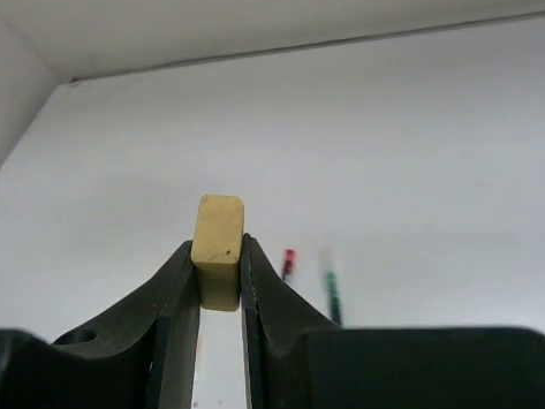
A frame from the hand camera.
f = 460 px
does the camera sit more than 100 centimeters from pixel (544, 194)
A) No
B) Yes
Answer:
A
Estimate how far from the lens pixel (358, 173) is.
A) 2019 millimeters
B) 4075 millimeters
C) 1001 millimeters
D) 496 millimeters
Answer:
D
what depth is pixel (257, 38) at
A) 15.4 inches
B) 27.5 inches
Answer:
B
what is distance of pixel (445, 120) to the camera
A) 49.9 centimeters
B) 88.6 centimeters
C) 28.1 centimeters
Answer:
A
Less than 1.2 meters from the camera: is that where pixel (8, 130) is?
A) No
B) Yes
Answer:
B
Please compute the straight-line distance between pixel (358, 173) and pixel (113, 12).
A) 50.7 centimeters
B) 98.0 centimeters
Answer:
A
